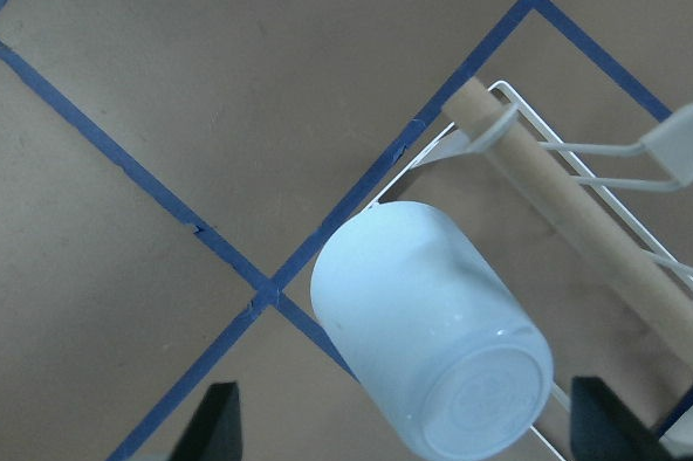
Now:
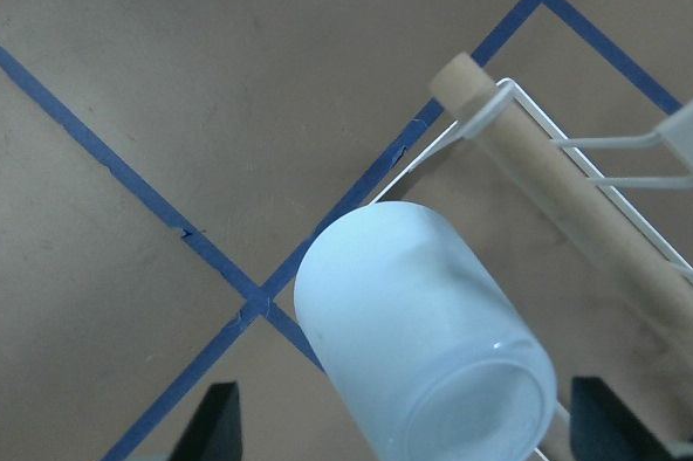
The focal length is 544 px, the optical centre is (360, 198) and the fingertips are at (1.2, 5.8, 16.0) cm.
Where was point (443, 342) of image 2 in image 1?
[453, 330]
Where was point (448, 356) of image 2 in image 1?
[459, 343]
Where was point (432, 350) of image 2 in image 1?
[444, 338]
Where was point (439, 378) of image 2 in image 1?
[451, 363]
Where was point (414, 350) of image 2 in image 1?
[428, 338]
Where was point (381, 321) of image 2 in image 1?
[396, 313]
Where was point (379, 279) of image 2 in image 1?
[393, 274]
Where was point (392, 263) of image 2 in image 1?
[404, 260]
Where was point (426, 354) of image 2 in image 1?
[439, 342]
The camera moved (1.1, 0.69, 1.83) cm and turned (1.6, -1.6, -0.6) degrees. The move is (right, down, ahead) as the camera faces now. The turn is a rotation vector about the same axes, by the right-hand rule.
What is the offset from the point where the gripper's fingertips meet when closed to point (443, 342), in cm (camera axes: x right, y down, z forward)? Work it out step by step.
Match in image 1: (453, 330)
Lens distortion: small
Without the rotation = (453, 330) rotated by (-1.6, 1.6, 0.6) degrees = (468, 348)
Parallax in x = 468 - 443 = 25 px
Pixels from centre = 468 - 360 = 108 px
Depth = (focal length × move right - pixels from centre × move ahead) / parallax = (544 × 1.1 - 108 × 1.83) / 25 = (598.4 - 197.64) / 25 = 400.76 / 25 = 16.0 cm
Right of the camera = (x - centre x) × depth / focal length = (443 - 360) × 16.0 / 544 = 2.4 cm
Down from the camera = (y - centre y) × depth / focal length = (342 - 198) × 16.0 / 544 = 4.2 cm
From the fingertips = (right, down, depth) - fingertips = (2.4, 4.2, 16.0) - (1.2, 5.8, 16.0) = (1.2, -1.6, 0.0) cm
If I closed now, would that point be between the fingertips? maybe
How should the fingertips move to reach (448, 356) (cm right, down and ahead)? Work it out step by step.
Match in image 1: (459, 343)
Lens distortion: small
Without the rotation = (459, 343) rotated by (-1.6, 1.6, 0.6) degrees = (474, 361)
Parallax in x = 474 - 448 = 26 px
Pixels from centre = 474 - 360 = 114 px
Depth = (focal length × move right - pixels from centre × move ahead) / parallax = (544 × 1.1 - 114 × 1.83) / 26 = (598.4 - 208.62) / 26 = 389.78 / 26 = 15.0 cm
Right of the camera = (x - centre x) × depth / focal length = (448 - 360) × 15.0 / 544 = 2.4 cm
Down from the camera = (y - centre y) × depth / focal length = (356 - 198) × 15.0 / 544 = 4.4 cm
From the fingertips = (right, down, depth) - fingertips = (2.4, 4.4, 15.0) - (1.2, 5.8, 16.0) = (1.2, -1.4, -1.0) cm
If I closed now, would that point be between the fingertips? maybe
